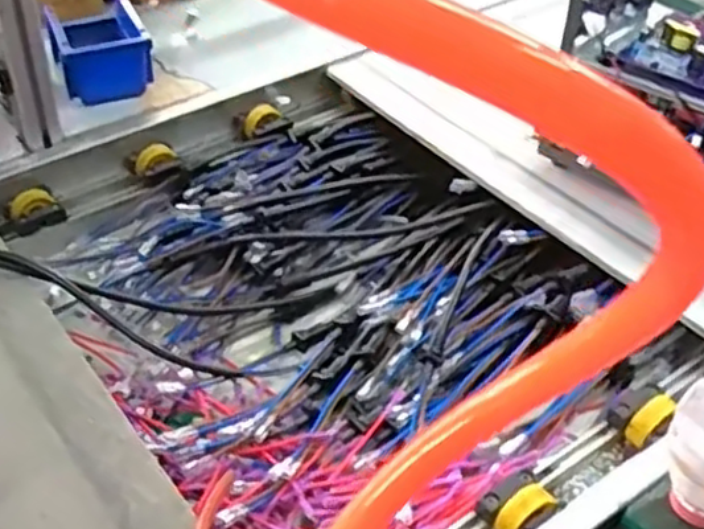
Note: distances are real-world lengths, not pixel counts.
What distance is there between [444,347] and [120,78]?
1.641ft

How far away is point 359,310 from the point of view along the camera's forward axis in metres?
0.815

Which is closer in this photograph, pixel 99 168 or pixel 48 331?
pixel 48 331

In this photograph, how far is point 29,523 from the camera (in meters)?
0.586

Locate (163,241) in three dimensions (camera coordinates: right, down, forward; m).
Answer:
(-0.197, -0.024, 0.869)

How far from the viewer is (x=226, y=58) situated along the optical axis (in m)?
1.097

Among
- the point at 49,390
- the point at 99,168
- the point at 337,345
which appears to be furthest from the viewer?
the point at 99,168

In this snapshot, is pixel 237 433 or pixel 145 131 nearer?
pixel 237 433

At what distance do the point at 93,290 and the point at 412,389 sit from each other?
0.332 meters

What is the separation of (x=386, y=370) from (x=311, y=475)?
132mm

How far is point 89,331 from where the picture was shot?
81.8cm

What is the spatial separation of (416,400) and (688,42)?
0.415m

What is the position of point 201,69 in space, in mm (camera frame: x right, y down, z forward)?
(-191, -244, 1061)

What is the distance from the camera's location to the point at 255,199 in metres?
0.911

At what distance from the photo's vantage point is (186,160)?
3.174 ft

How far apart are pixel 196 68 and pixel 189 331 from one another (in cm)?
39.6

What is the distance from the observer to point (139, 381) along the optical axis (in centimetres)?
77.3

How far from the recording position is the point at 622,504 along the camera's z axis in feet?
2.023

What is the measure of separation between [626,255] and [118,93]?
590 mm

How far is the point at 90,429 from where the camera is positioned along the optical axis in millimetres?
649

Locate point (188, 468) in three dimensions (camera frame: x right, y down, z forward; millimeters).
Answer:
(-134, 166, 683)

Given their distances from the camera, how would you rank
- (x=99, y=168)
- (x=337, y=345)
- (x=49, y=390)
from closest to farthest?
1. (x=49, y=390)
2. (x=337, y=345)
3. (x=99, y=168)

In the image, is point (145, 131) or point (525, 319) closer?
point (525, 319)
